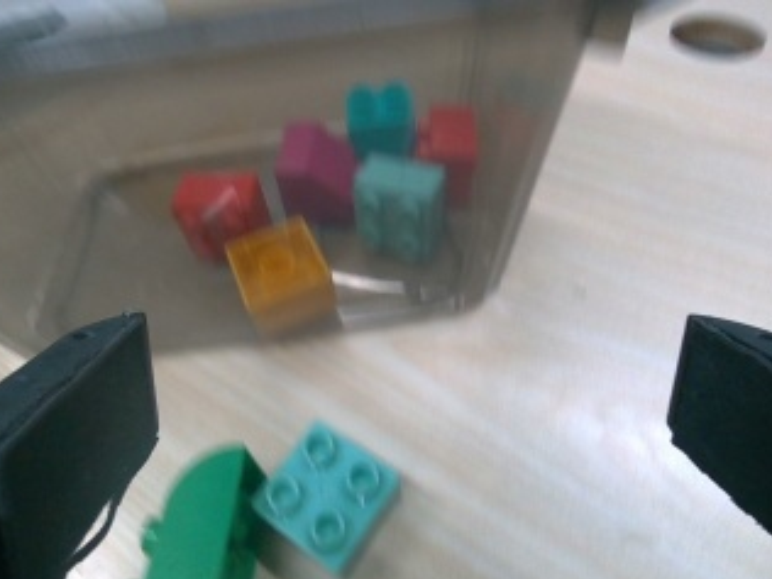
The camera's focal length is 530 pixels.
From the lens, the green block seen at [196, 543] is about 13.4 cm away.
In reality, the teal block seen at [323, 502] is 3.1 cm wide.
